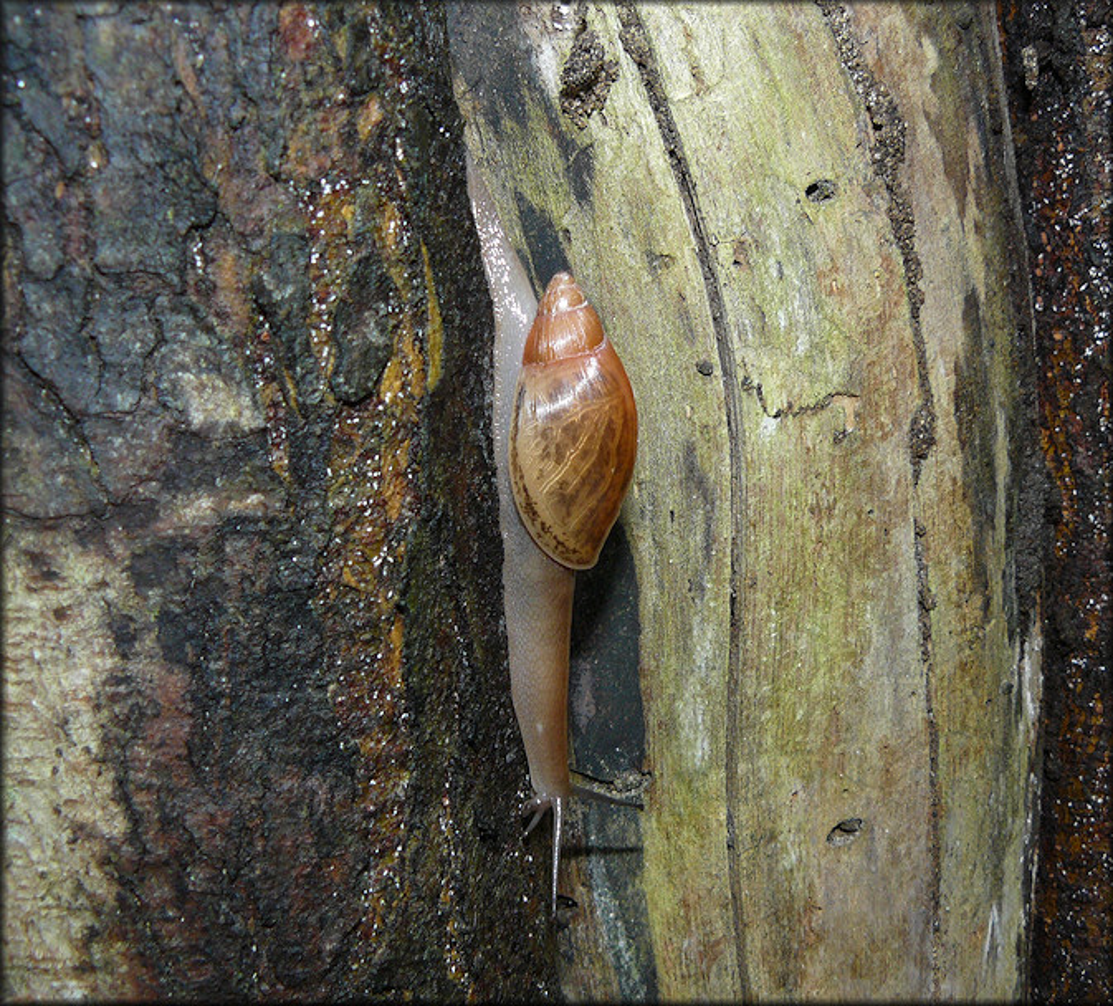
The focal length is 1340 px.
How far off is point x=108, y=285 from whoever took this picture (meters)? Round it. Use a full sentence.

The z-distance from the camera to point x=108, y=285 is 0.17 m.

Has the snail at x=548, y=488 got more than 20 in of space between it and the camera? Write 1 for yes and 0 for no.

0

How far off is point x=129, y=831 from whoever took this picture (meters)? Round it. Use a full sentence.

The distance from the camera to point x=129, y=831 is 0.18 m.

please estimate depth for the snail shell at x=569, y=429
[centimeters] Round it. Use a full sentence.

The distance between the lens and the snail shell at x=569, y=429 is 20 cm.

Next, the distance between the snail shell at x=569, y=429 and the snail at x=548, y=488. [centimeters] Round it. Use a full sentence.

The real-world distance between the snail shell at x=569, y=429 and the snail at x=548, y=488 is approximately 1 cm.

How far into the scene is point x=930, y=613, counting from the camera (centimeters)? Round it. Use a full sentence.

Point x=930, y=613 lies at roughly 22 cm from the camera.

